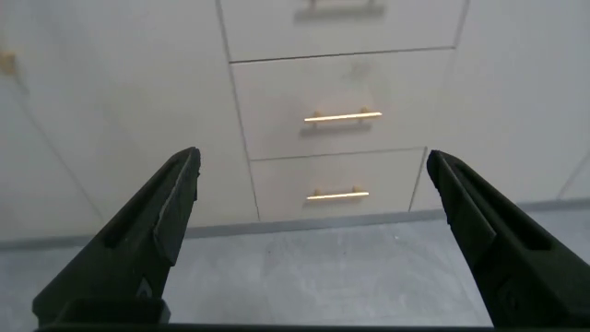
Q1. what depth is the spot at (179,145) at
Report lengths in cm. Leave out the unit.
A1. 68

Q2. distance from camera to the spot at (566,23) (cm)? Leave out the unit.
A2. 57

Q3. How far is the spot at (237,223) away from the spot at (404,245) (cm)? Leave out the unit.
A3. 47

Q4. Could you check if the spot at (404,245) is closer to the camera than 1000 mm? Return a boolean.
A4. True

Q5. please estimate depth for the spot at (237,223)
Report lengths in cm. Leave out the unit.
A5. 89

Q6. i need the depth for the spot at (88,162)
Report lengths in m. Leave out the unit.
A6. 0.69

